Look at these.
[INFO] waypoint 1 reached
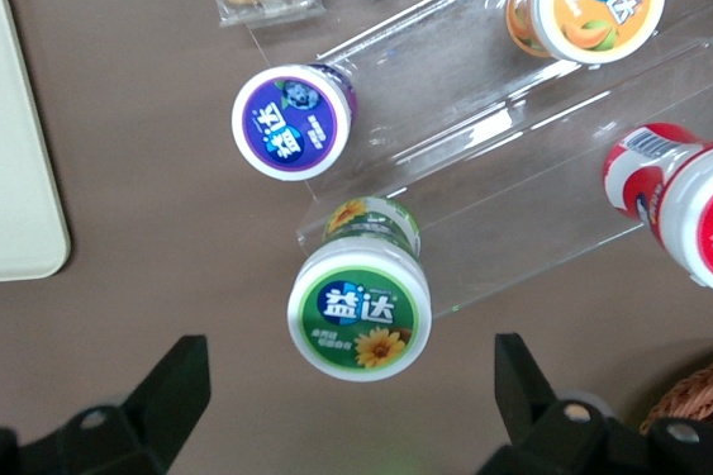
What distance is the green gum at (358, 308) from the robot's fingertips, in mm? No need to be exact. around 27 mm
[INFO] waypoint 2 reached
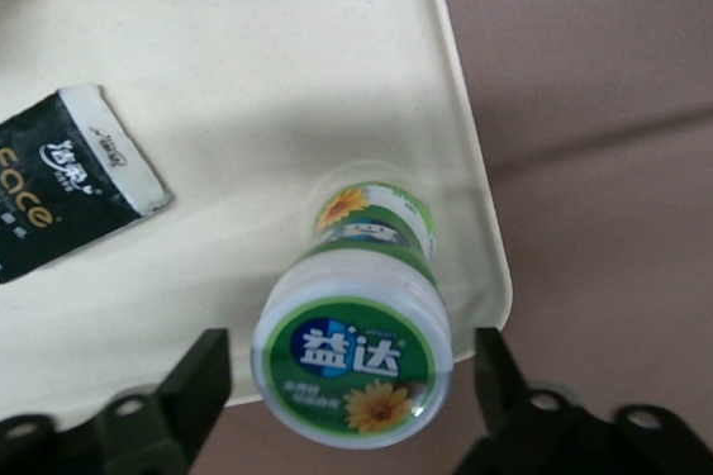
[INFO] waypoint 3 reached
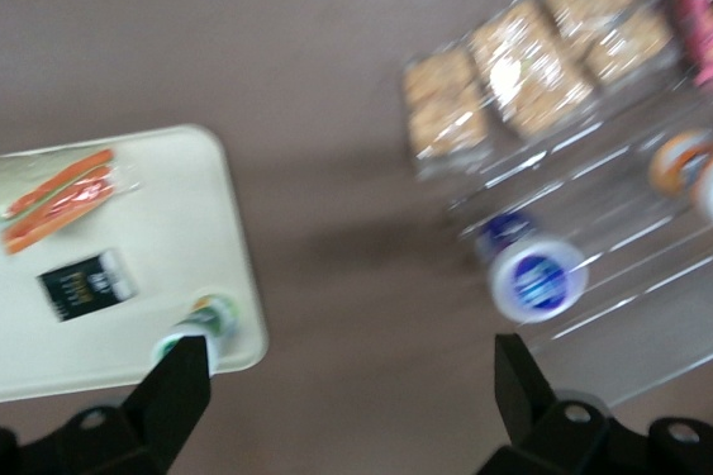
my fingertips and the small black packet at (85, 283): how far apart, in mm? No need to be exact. around 442 mm
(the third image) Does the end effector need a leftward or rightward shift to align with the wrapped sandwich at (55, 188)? left
